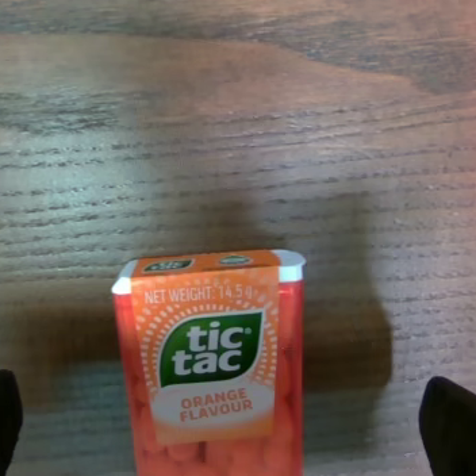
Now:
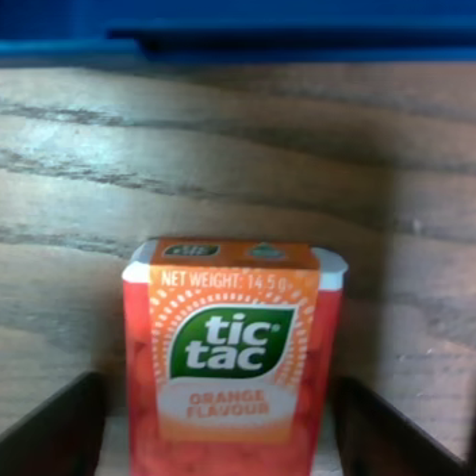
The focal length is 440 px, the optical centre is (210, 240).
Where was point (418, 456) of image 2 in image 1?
on the gripper
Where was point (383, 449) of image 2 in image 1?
on the gripper
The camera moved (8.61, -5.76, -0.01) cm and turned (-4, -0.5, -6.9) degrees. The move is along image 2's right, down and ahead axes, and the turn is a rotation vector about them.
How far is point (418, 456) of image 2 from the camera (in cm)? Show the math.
Same point in image 1: it moves with the camera, so can't triangulate
Depth by eye ≈ 6.3 cm
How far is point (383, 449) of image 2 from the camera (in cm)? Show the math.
Same point in image 1: it moves with the camera, so can't triangulate
Depth by eye ≈ 6.9 cm
